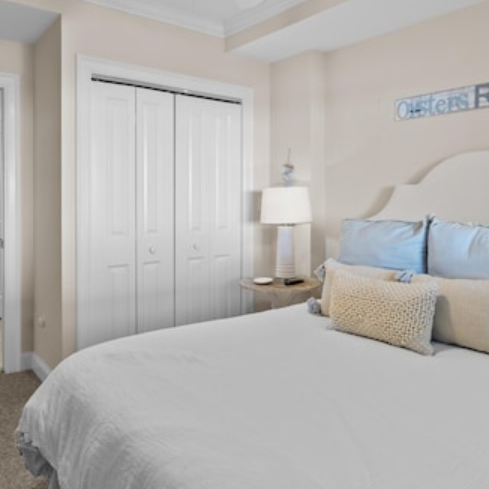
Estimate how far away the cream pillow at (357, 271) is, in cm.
243.4
